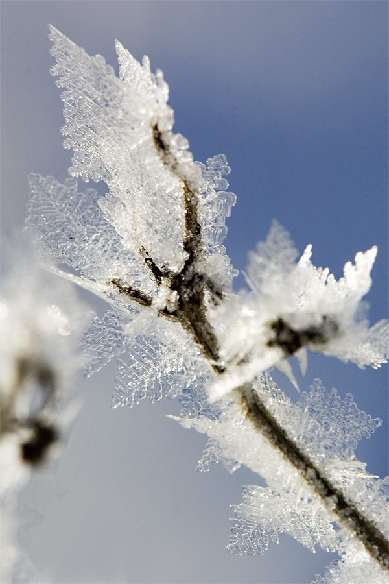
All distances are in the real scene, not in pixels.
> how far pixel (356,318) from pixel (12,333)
roughly 3 cm
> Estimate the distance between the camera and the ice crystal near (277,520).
roughly 6 cm
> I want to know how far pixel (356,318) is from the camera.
roughly 4 cm
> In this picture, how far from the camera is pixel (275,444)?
roughly 5 cm
